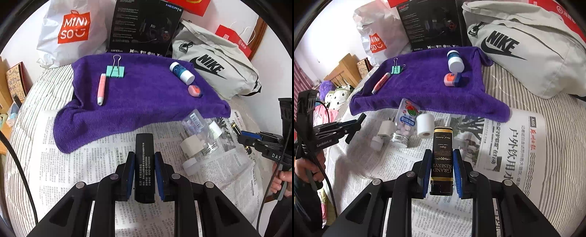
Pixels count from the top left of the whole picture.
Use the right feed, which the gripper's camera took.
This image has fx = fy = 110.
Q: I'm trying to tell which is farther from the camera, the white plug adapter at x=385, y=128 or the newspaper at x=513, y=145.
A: the white plug adapter
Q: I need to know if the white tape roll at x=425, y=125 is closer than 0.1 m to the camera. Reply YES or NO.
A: NO
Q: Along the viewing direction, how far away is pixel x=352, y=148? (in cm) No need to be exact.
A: about 20 cm
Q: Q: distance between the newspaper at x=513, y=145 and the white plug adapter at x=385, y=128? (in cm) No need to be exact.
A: about 21 cm
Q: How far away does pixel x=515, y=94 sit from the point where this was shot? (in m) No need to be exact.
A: about 0.20 m
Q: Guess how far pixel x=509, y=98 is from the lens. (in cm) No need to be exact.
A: about 19 cm
